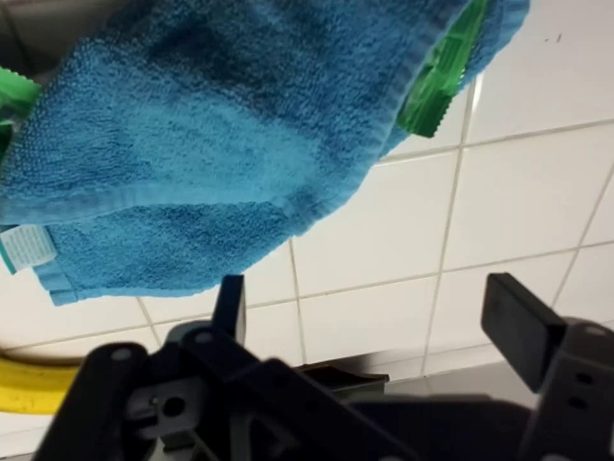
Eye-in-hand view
For the surface at (24, 84) versus the surface at (262, 241), closer to the camera is the surface at (24, 84).
The z-distance from the camera to the surface at (118, 153) is 216 millimetres.
Measured from the camera, the crumpled blue towel located at (224, 141) is 223 millimetres away.
